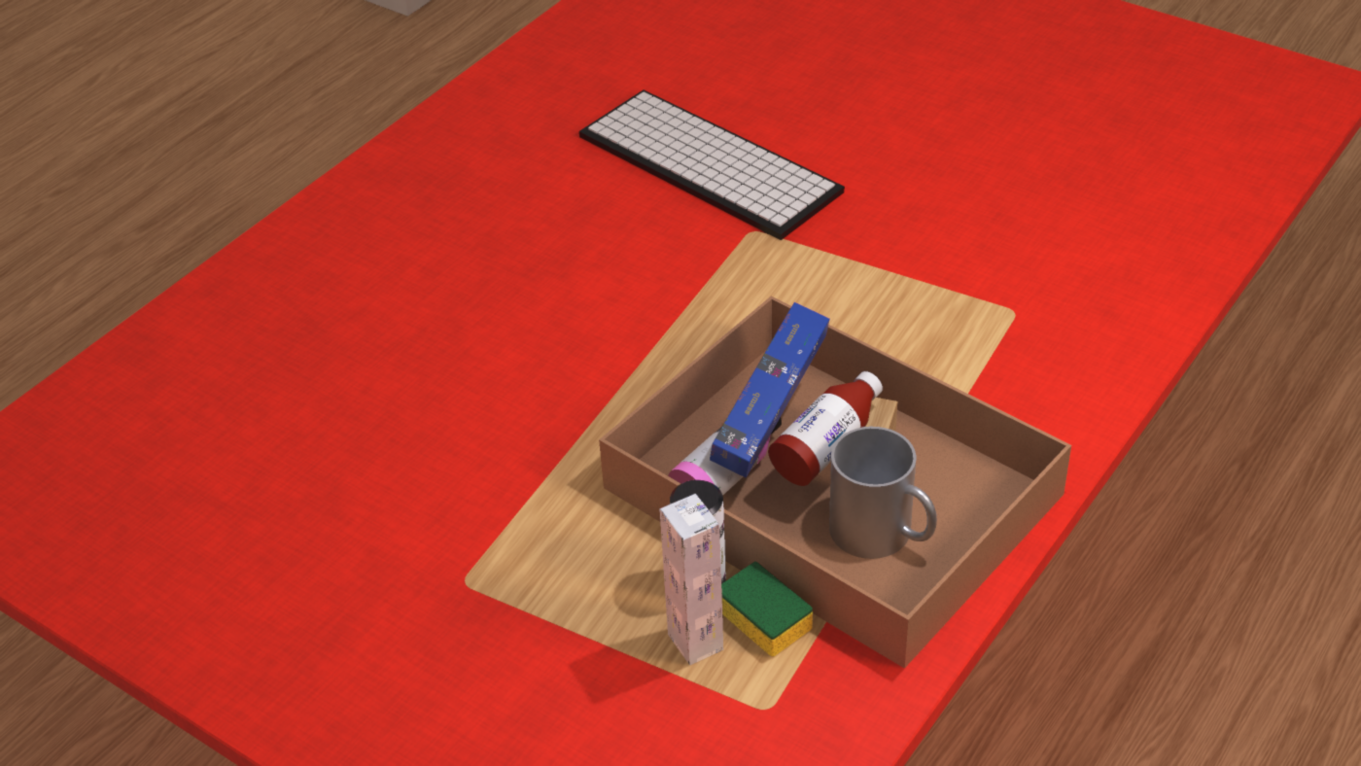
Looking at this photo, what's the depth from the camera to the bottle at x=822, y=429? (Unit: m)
1.87

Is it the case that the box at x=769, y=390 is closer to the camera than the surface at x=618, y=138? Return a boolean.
True

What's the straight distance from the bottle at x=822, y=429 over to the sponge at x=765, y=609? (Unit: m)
0.21

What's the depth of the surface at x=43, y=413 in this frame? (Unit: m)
2.09

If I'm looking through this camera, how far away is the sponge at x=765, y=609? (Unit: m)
1.79

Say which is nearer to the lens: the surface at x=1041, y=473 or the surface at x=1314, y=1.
surface at x=1041, y=473

